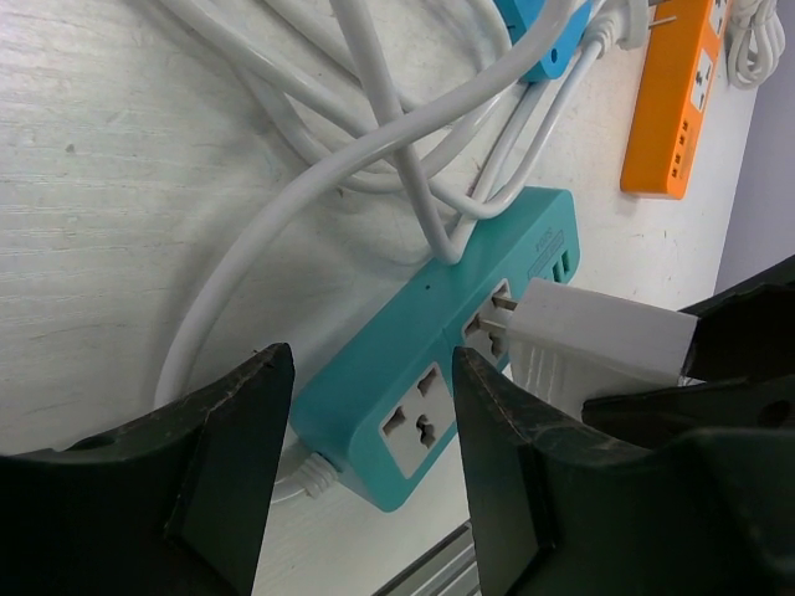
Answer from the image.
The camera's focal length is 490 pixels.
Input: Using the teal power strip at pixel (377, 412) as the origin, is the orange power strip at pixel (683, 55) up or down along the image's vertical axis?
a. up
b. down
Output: a
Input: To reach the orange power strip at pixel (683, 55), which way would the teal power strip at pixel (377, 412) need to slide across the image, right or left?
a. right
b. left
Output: a
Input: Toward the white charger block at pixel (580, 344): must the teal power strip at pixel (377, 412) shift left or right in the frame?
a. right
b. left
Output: a
